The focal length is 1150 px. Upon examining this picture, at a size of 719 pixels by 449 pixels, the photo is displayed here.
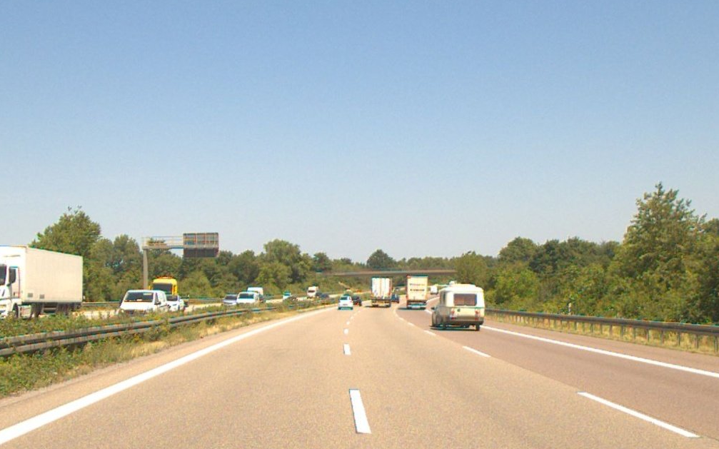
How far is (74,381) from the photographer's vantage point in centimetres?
2090

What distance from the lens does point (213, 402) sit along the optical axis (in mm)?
16294

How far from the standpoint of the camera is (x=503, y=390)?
19.3 metres

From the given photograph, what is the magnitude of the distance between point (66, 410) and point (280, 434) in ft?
12.5

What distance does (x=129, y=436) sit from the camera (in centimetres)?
1258

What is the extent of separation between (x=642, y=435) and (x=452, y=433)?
2149 mm

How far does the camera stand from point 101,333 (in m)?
29.5

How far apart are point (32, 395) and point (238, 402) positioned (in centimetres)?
378

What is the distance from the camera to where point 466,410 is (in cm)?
1560

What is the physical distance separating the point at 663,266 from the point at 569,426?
51.0m

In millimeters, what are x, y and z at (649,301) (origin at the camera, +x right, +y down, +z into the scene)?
(14829, 3796, 59253)

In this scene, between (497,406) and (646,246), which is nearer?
(497,406)

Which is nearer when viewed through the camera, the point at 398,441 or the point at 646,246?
the point at 398,441

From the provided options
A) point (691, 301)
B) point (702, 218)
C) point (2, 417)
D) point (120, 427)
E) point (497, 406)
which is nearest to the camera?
point (120, 427)

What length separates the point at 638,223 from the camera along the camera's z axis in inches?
2574

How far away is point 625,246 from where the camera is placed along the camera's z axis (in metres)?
65.4

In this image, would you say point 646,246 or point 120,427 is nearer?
point 120,427

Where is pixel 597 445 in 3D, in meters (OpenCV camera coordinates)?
(2.51, 2.22, 12.10)

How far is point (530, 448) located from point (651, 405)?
18.0ft

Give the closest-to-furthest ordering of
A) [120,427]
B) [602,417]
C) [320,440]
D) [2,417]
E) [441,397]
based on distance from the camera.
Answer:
[320,440], [120,427], [2,417], [602,417], [441,397]

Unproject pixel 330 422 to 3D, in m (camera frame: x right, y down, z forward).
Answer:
(-0.36, 2.30, 13.99)

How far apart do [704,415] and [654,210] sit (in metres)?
50.7

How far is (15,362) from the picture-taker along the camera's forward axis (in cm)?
2049
